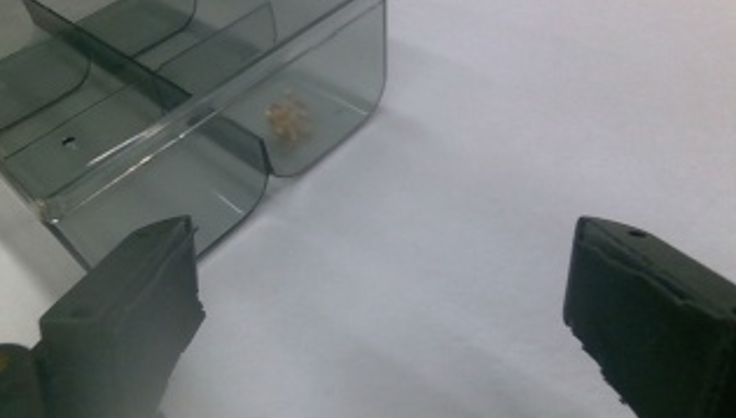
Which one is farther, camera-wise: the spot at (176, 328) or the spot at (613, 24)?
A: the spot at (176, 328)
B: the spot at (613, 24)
B
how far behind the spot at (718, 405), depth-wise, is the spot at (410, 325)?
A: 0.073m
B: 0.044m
A
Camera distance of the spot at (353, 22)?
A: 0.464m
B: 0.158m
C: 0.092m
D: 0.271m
B
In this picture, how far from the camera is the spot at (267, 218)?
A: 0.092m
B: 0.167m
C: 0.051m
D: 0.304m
B
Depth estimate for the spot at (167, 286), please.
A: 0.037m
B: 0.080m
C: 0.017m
B
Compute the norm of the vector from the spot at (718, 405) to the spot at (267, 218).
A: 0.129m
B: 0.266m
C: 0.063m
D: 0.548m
A
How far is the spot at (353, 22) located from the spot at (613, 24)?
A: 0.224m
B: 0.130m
B
